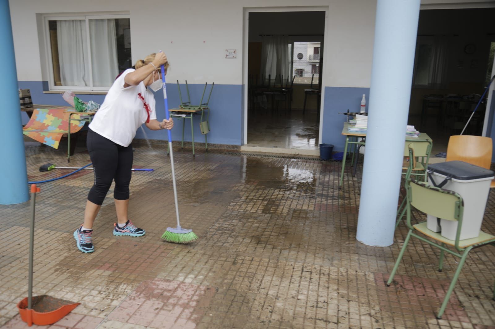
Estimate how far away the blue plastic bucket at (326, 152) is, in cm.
653.9
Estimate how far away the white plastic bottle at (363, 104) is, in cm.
629.7
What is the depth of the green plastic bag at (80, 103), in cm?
634.8
